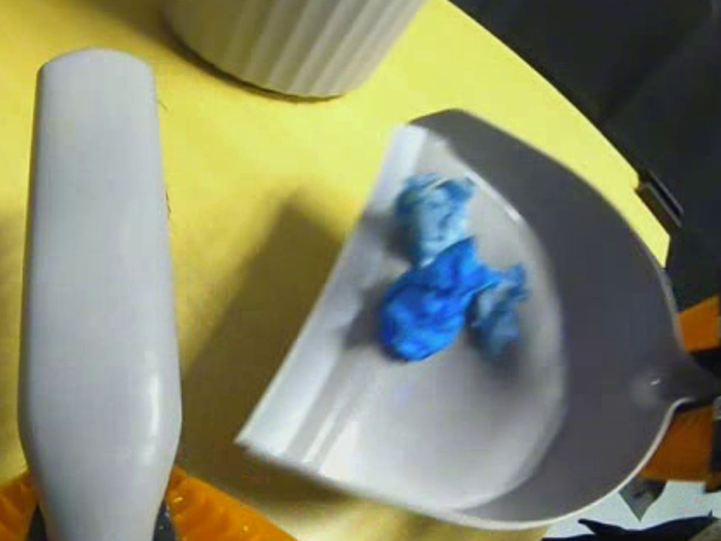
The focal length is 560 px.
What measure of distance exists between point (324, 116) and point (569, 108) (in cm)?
43.2

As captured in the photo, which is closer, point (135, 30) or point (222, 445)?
point (222, 445)

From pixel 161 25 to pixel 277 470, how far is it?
35.3 cm

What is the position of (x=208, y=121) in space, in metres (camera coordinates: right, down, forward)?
(-0.094, -0.109, 0.334)

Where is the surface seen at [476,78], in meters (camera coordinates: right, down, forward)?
(0.140, -0.217, 0.555)

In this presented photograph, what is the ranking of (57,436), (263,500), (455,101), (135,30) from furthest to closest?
(455,101)
(135,30)
(263,500)
(57,436)

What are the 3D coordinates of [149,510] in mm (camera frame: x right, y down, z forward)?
(-38, 57, 99)

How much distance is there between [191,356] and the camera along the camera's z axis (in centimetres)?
25.7

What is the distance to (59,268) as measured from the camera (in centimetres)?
10.3

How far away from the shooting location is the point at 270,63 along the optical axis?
13.51 inches

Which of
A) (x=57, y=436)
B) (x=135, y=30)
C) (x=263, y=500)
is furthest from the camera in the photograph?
(x=135, y=30)

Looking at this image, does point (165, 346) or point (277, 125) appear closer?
point (165, 346)

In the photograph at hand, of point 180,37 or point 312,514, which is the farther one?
point 180,37

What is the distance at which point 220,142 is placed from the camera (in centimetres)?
33.0

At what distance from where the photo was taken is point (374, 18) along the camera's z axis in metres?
0.32

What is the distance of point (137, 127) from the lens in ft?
0.41

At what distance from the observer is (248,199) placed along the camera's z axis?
1.049ft

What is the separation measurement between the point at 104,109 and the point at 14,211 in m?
0.16

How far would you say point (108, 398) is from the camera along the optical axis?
0.10m

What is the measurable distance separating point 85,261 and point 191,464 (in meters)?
0.17

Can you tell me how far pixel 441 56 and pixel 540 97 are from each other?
6.38 inches

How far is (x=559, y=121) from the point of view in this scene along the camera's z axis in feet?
2.03
